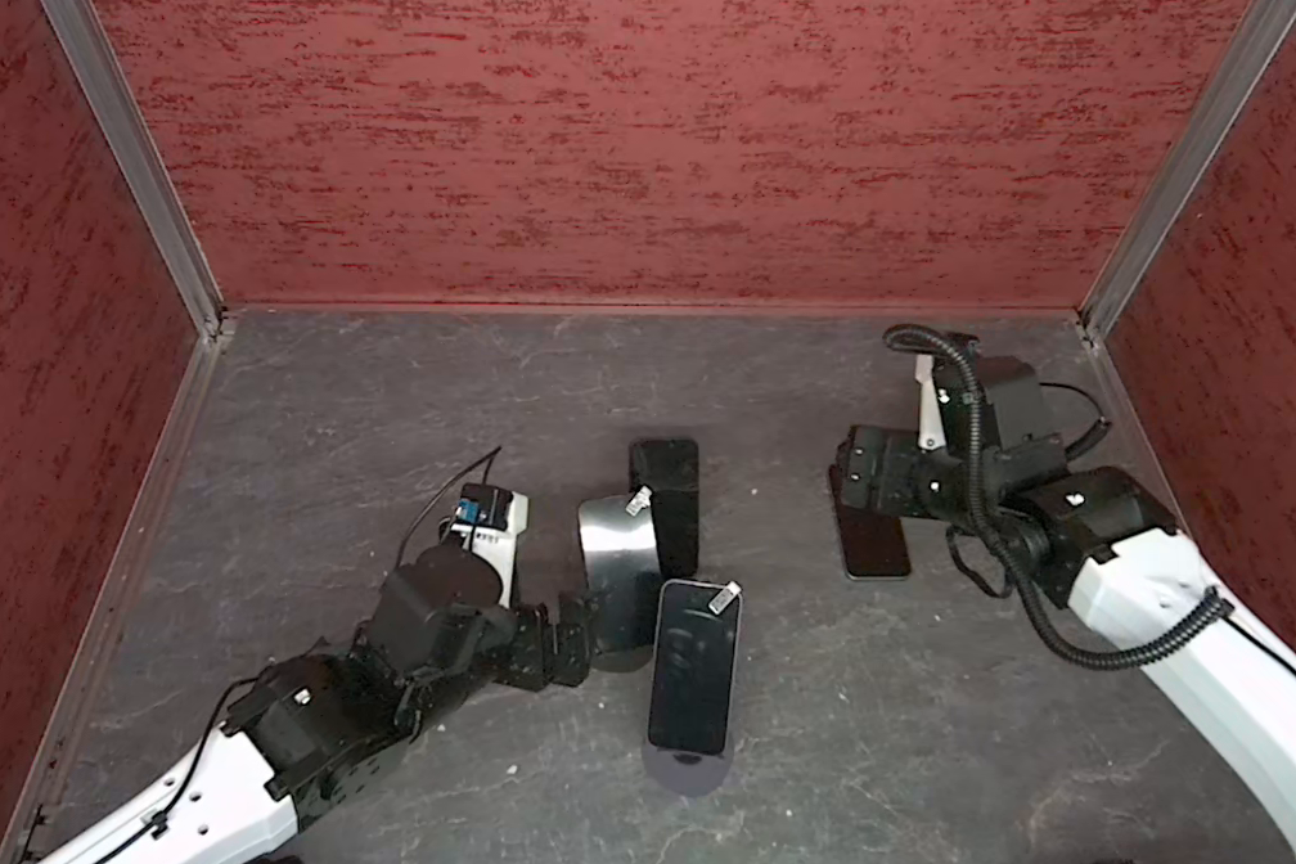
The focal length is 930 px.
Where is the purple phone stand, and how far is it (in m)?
(689, 772), 0.860 m
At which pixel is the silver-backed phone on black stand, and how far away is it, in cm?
(619, 547), 89.1 cm
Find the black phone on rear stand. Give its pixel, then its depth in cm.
(671, 471), 93.8 cm
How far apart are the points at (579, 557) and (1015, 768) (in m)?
0.452
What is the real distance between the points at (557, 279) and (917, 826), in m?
0.755
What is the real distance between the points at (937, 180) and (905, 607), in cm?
50.0
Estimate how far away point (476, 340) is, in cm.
120.4
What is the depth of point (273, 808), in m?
0.497
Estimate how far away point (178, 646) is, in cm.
94.0
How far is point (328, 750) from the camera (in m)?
0.519
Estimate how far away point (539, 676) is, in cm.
66.6
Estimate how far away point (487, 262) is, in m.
1.208
